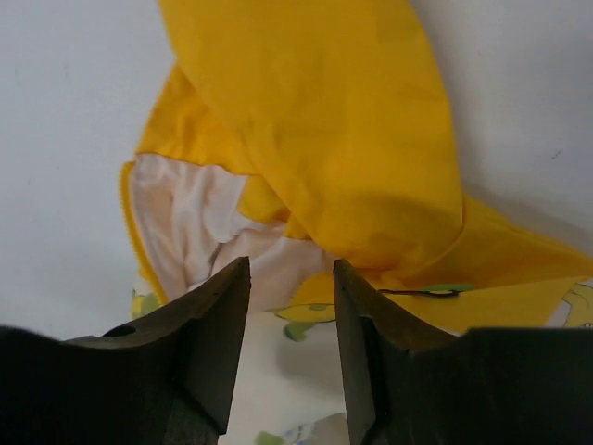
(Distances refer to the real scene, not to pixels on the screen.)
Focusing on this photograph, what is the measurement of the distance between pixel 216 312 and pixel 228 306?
0.49 inches

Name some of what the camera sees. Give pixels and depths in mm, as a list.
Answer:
- yellow hood (324, 121): 193 mm

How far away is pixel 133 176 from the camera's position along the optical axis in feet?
0.850

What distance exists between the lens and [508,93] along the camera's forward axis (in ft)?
0.638

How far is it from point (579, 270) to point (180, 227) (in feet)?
0.781

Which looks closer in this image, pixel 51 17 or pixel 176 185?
pixel 176 185

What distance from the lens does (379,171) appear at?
0.603ft

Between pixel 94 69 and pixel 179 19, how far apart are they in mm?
166

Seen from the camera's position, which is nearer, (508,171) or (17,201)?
(508,171)

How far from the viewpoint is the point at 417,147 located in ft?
0.594

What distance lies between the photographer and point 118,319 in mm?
402

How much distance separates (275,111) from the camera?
19.3 centimetres

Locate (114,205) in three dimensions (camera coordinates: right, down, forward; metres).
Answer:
(-0.186, -0.014, 0.353)

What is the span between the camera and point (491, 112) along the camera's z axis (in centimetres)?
19.9

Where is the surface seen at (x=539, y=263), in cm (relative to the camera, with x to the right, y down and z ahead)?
(11.9, 2.2, 18.2)

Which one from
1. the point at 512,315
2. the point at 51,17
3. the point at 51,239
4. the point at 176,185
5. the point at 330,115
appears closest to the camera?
the point at 512,315

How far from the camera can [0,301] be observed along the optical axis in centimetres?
48.5

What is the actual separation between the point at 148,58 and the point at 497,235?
0.929 feet
